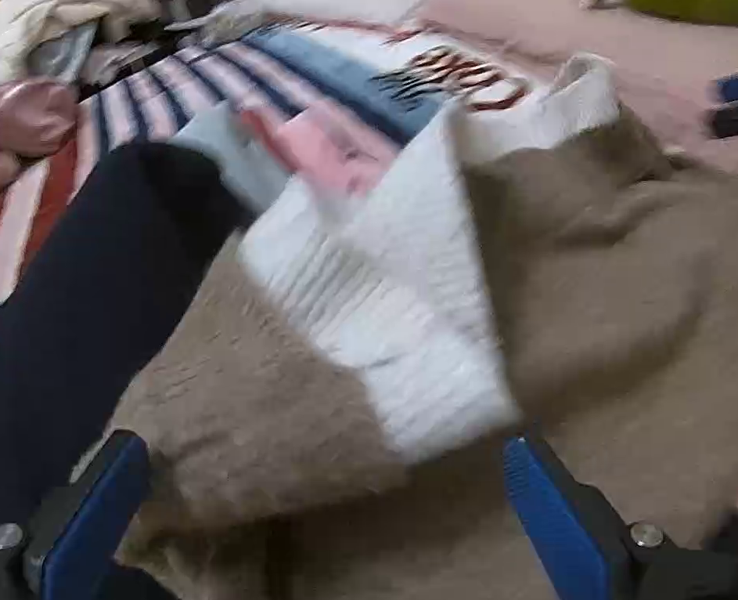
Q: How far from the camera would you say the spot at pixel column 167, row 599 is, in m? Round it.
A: 0.17
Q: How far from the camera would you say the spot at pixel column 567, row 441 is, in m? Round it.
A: 0.18
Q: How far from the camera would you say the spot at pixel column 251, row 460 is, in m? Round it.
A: 0.12
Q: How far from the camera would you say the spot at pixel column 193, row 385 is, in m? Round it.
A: 0.13
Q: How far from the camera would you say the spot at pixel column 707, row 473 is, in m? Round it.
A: 0.15
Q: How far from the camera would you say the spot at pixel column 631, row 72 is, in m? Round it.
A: 0.40
